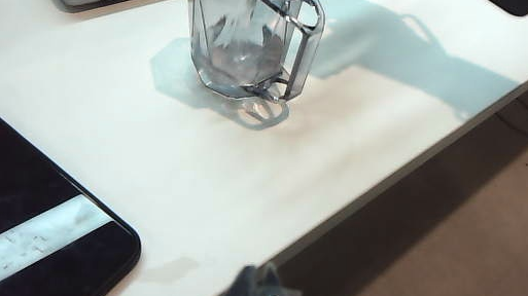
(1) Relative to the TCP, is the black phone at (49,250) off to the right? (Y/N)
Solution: N.
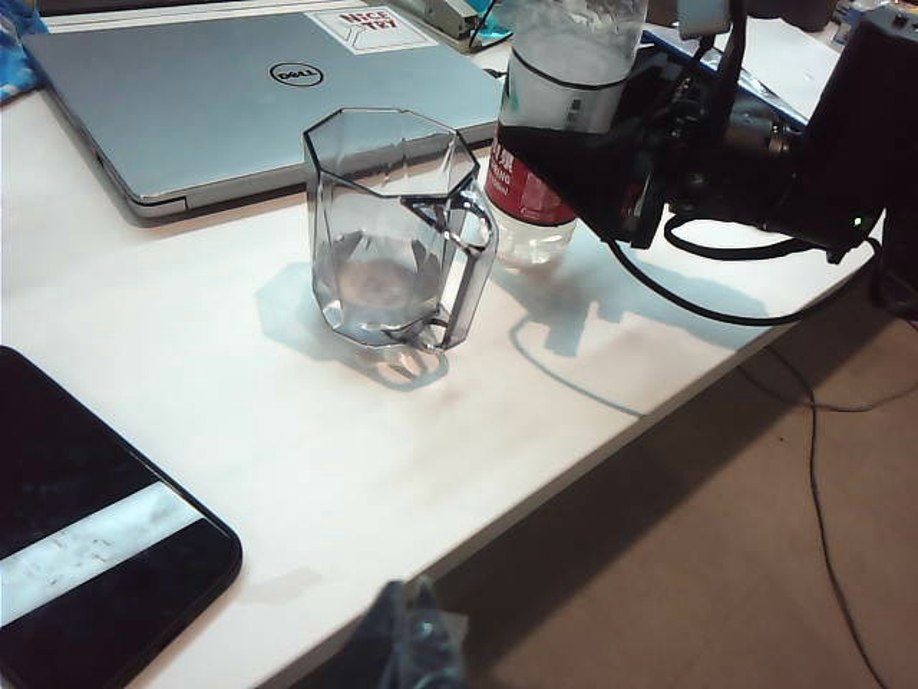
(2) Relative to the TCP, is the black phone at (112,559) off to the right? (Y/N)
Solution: N.
